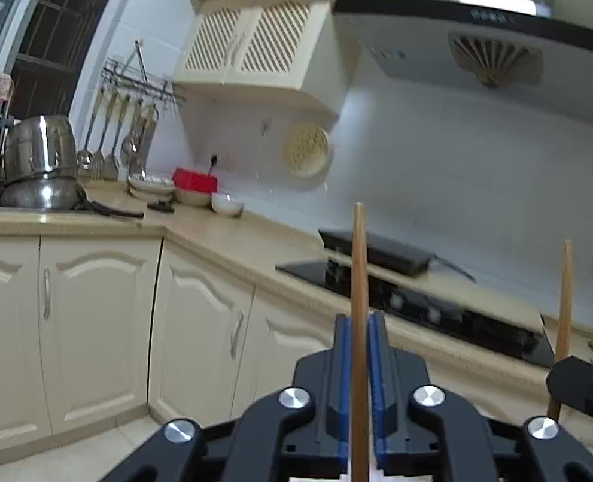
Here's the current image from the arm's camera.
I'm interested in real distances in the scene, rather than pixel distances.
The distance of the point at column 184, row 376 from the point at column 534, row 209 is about 133.6 cm.
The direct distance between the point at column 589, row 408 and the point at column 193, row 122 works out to 195.1 cm.
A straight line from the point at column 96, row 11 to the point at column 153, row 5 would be 27.3 cm long.
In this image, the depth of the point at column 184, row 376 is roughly 115.2 cm.
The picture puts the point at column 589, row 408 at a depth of 9.0 cm.
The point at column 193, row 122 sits 180.3 cm from the camera.
